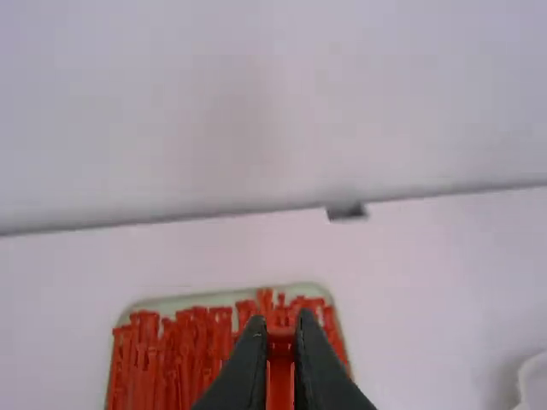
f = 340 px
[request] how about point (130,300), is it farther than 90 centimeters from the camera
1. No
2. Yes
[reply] 1.
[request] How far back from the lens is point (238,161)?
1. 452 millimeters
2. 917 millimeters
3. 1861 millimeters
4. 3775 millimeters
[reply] 1.
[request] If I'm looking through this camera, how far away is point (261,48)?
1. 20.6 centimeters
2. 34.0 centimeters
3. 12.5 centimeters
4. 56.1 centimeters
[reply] 2.
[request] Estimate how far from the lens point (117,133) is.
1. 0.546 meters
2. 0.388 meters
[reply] 2.
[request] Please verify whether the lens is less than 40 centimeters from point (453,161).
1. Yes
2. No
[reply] 2.
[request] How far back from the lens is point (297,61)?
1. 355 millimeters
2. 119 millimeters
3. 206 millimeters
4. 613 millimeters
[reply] 1.
